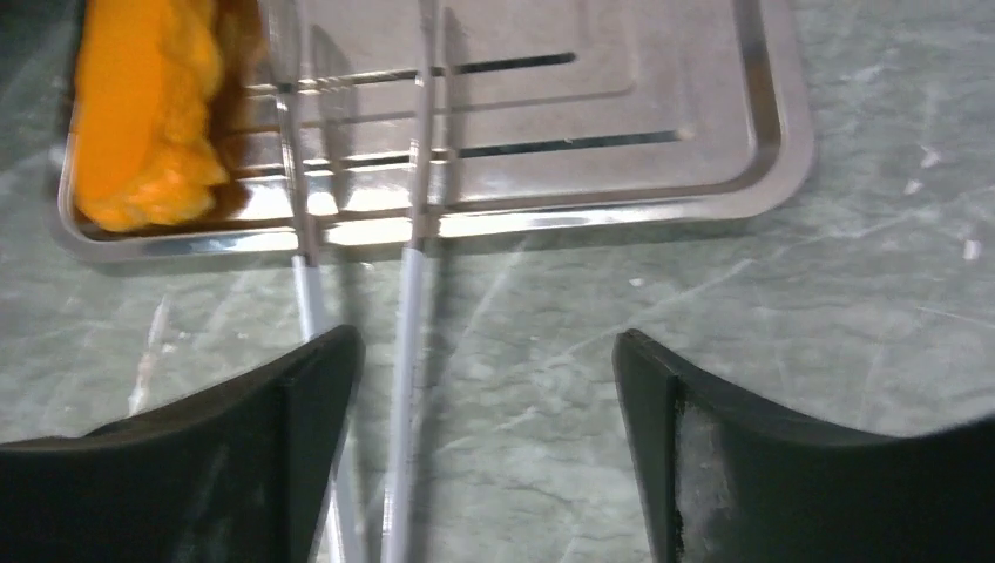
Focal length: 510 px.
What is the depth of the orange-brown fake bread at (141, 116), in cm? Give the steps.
True size: about 5.7 cm
Edges: (78, 116), (208, 116)
Size in pixels = 208 - 78 = 130 px
Depth = focal length * true size / size in pixels = 510 * 5.7 / 130 = 22.4 cm
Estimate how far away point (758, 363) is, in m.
0.196
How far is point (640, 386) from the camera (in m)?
0.126
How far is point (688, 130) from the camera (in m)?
0.221
